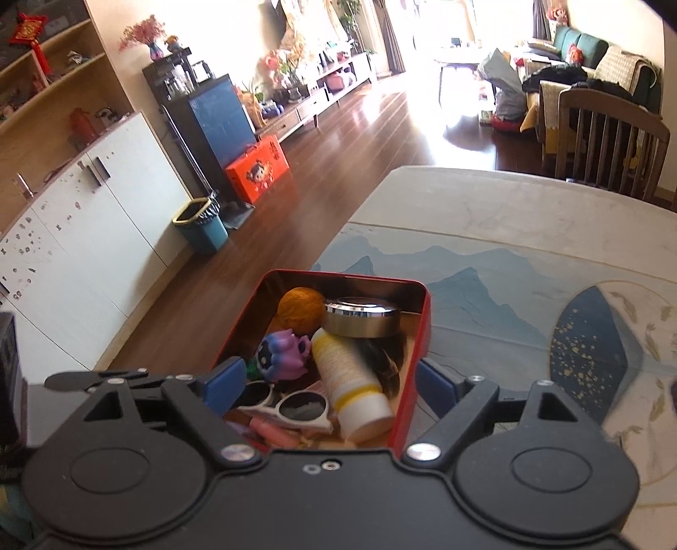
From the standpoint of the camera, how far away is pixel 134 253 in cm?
153.4

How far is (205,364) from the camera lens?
1301 millimetres

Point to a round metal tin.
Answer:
(362,320)

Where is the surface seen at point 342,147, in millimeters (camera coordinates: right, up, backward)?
(86, 1167, -2400)

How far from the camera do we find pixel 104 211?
51.59 inches

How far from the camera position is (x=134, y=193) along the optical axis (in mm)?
1441

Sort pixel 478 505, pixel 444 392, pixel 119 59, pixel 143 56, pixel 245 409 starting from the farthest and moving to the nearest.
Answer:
pixel 143 56 → pixel 119 59 → pixel 245 409 → pixel 444 392 → pixel 478 505

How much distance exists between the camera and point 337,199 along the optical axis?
1.89 m

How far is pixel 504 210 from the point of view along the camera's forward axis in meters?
0.40

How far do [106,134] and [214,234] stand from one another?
906mm

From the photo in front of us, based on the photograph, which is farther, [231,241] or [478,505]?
[231,241]

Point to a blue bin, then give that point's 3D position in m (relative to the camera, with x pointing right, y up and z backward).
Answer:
(203, 226), at (-0.741, 0.364, -1.691)

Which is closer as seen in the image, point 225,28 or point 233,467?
point 233,467

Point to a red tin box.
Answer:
(413, 351)

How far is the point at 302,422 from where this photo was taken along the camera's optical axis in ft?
0.83

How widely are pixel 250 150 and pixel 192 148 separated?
42.3 cm

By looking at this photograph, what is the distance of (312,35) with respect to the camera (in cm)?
260.9

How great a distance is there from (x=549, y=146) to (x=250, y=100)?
2.12 m

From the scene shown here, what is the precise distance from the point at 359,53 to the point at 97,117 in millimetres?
3370

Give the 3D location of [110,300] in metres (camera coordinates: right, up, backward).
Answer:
(-1.247, -0.061, -1.459)
